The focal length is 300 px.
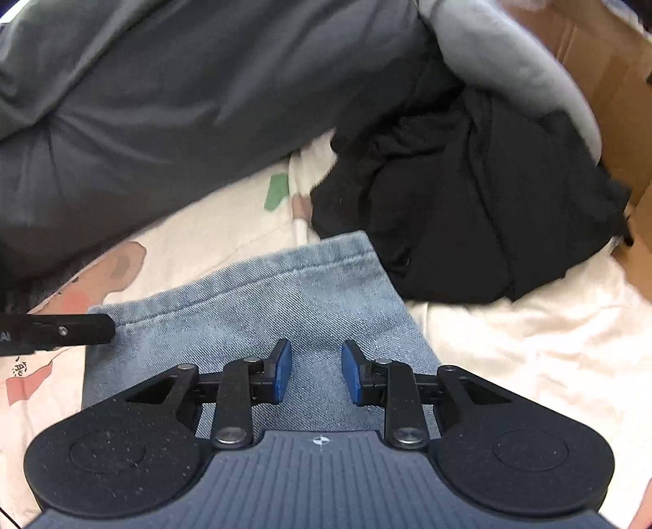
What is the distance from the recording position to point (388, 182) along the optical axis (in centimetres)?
23.0

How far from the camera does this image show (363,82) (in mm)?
271

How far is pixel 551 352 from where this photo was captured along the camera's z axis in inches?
6.74

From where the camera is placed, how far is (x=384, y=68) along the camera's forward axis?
25.8 cm

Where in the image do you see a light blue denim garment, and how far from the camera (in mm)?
(261,309), 161 mm

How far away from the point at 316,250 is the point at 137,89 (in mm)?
276

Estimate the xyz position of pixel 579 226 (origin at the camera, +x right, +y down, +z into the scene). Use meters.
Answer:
(0.196, -0.037, 0.167)

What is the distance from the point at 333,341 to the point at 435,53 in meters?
0.333

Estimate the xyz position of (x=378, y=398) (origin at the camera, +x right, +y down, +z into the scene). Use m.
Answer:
(0.017, 0.040, 0.090)

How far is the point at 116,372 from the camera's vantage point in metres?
0.137

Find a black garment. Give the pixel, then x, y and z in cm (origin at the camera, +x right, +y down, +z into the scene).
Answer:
(469, 211), at (10.3, -4.5, 19.5)

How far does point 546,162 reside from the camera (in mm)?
174

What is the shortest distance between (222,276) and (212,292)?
1.2 centimetres

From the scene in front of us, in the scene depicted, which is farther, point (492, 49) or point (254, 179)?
point (254, 179)

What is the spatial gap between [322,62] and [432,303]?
0.258 m

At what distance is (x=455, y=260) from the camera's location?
0.633ft

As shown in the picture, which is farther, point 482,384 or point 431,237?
point 431,237

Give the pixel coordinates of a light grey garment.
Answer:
[509, 56]

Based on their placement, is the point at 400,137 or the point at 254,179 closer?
the point at 400,137

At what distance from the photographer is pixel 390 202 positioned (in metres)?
0.223
